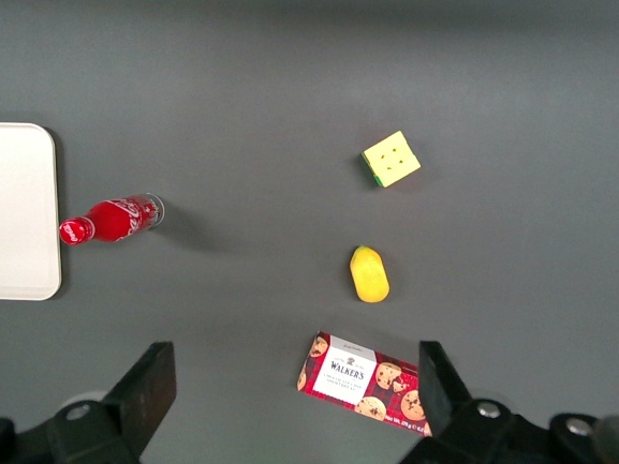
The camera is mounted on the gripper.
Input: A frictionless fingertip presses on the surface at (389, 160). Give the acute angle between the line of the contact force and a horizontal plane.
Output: 89°
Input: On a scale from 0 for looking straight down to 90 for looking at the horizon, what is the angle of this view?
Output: 9°
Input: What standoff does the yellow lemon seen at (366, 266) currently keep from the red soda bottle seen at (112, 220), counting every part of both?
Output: 28 centimeters
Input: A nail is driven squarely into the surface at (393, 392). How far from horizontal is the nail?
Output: 87°
